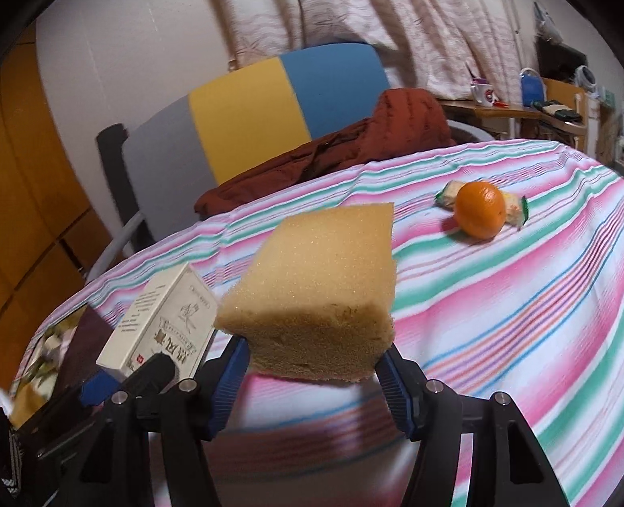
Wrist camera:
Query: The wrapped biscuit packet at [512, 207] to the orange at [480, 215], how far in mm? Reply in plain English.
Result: About 63 millimeters.
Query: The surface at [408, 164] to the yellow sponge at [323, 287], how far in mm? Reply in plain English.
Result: About 329 millimeters.
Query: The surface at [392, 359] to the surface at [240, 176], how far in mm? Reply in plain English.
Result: About 824 millimeters.
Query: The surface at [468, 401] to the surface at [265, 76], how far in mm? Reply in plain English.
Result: About 969 millimeters.
